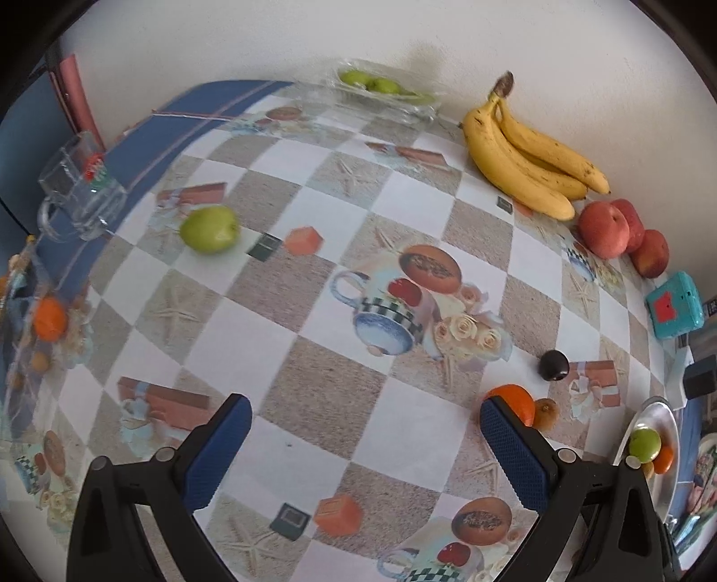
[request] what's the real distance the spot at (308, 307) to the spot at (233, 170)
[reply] 7.0 inches.
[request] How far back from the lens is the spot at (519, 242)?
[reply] 9.1 inches.
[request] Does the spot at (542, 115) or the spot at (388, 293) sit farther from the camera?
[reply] The spot at (542, 115).
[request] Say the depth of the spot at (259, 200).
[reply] 8.8 inches.
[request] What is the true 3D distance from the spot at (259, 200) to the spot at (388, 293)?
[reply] 5.7 inches.
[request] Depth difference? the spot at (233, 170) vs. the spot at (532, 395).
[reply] 2.0 inches.
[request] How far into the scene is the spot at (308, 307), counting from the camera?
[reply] 7.5 inches.
